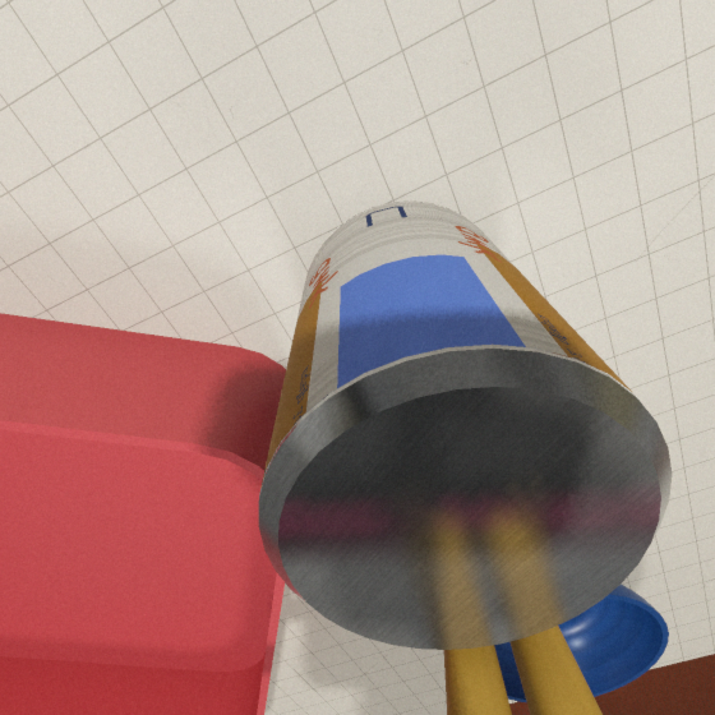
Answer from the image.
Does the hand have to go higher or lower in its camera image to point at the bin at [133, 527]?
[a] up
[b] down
b
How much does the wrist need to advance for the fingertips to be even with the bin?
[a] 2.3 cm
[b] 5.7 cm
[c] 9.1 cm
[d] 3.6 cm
b
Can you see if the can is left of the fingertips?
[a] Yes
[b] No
a
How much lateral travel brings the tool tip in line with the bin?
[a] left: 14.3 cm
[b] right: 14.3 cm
a
